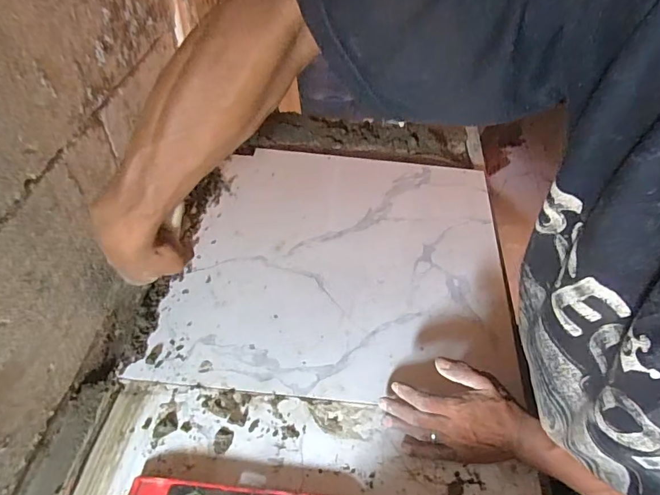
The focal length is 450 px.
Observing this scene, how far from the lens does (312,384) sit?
1.773 feet

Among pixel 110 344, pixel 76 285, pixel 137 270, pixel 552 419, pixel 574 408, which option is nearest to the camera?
pixel 574 408

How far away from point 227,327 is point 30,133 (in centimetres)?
29.8

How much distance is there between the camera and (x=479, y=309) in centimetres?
62.6

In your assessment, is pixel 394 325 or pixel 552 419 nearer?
pixel 552 419

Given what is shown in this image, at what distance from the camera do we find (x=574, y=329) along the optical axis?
0.297 meters

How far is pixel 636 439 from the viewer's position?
25.4cm

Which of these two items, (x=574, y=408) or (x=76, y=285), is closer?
(x=574, y=408)

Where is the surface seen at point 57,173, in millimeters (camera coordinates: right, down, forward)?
(-277, -73, 483)

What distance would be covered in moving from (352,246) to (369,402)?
0.263 metres

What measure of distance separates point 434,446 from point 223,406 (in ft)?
0.808

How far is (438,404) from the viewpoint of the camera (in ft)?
1.523

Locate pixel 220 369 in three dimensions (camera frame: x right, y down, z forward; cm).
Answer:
(-13.5, 15.3, 55.4)

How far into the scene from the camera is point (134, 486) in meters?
0.446

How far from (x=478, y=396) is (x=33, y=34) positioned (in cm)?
55.1

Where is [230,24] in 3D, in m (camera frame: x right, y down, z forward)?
(-0.063, -0.141, 0.309)

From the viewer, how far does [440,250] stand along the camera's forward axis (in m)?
0.707

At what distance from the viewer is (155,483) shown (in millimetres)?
446

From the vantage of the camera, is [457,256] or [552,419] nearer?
[552,419]

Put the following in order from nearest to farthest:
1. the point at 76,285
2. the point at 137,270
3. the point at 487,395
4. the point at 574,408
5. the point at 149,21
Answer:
the point at 574,408 < the point at 137,270 < the point at 487,395 < the point at 76,285 < the point at 149,21

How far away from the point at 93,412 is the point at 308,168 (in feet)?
1.724

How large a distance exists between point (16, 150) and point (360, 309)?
417 millimetres

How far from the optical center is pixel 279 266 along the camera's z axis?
0.676 meters
